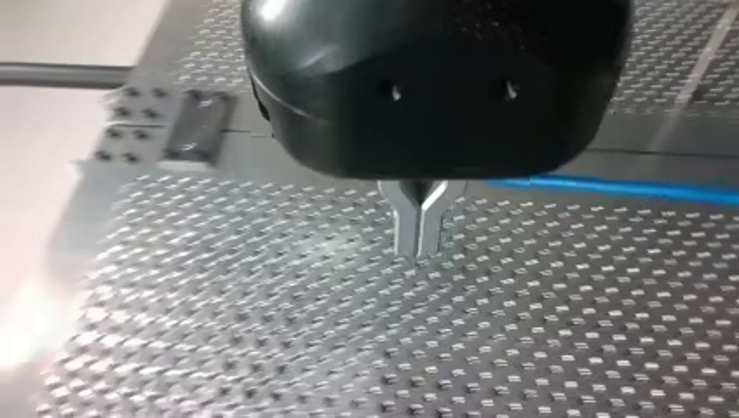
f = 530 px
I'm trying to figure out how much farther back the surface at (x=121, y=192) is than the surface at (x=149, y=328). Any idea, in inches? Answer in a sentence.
Taking the surface at (x=149, y=328) as the reference, the surface at (x=121, y=192) is farther away by 3.0 inches.

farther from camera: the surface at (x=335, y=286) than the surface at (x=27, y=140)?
No

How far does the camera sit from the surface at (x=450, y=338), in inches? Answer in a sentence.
The surface at (x=450, y=338) sits 16.1 inches from the camera.

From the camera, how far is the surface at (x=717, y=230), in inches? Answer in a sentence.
The distance from the camera to the surface at (x=717, y=230) comes out to 17.8 inches.

